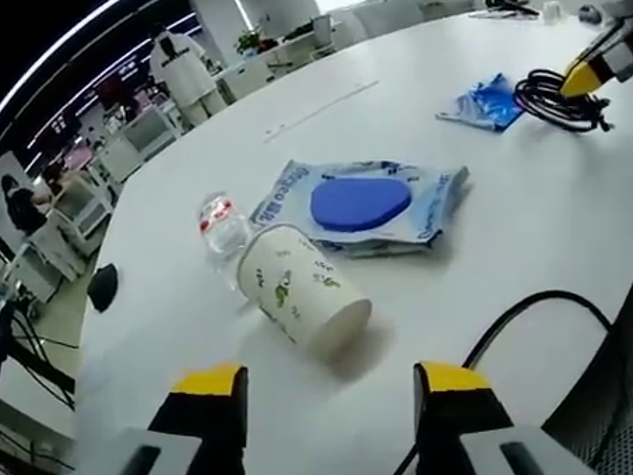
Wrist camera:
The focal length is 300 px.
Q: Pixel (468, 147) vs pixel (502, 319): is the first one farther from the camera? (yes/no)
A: yes
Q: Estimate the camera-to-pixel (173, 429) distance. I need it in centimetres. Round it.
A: 7
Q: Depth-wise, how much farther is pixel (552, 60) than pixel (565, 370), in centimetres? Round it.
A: 29
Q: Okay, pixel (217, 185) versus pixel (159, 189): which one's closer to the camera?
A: pixel (217, 185)
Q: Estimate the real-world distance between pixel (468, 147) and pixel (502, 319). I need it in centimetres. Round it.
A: 22
